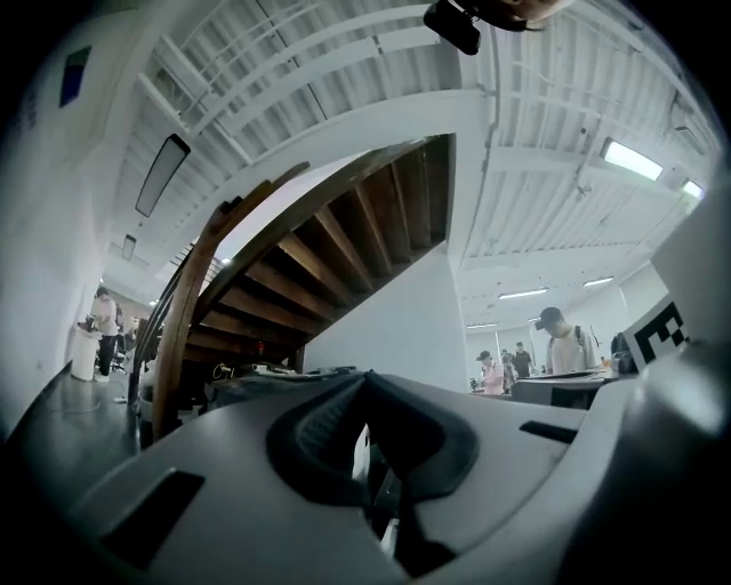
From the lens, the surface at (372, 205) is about 1.3 metres away.
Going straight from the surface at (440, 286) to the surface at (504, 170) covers 1.3 metres.
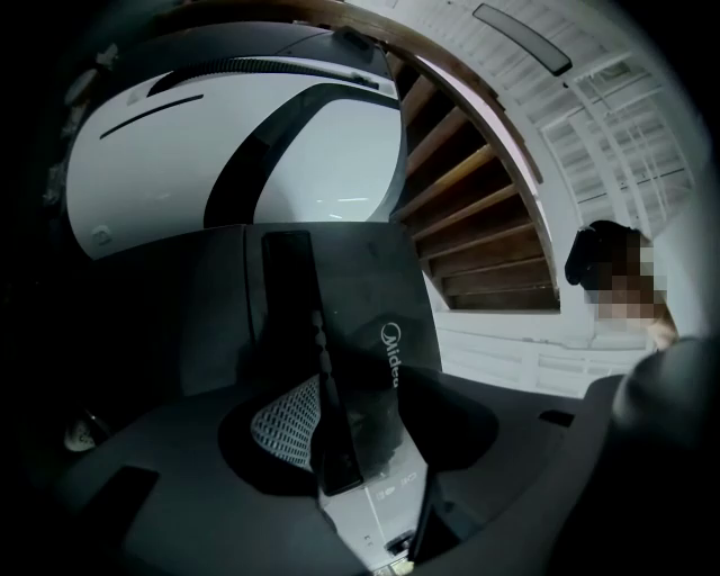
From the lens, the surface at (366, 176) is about 0.3 metres away.
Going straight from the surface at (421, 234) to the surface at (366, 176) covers 1.5 metres.
